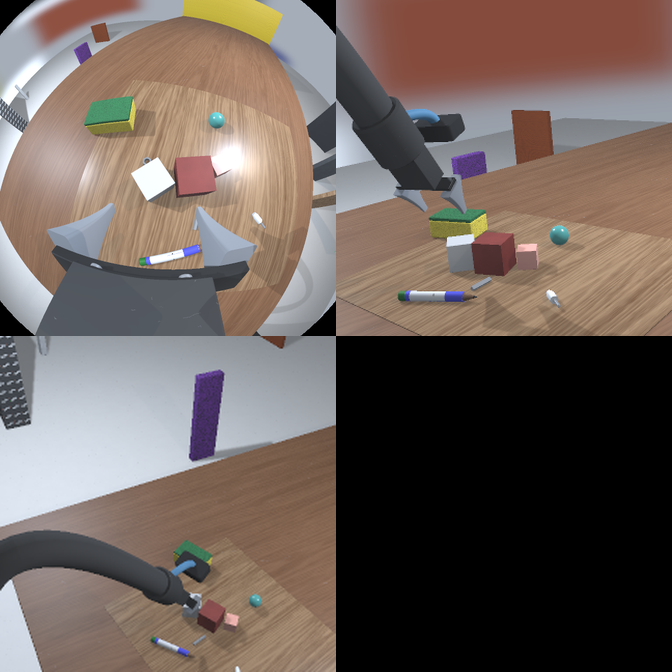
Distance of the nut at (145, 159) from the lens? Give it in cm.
20.9 cm
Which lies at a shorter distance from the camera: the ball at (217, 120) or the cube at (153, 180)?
The cube
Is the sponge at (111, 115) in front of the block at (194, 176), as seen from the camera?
Nope
